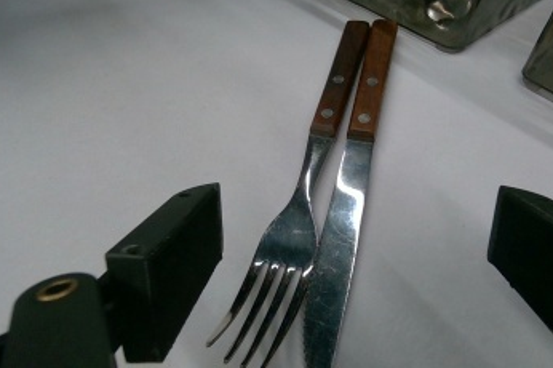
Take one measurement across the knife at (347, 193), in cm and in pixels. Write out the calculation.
Actual span ≈ 1.4 cm
Edge pixels: (334, 191), (365, 197)
Apparent span = sqrt((365 - 334)^2 + (197 - 191)^2) = 32 px
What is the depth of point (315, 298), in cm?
12.3
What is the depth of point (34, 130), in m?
0.18
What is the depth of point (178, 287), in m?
0.07
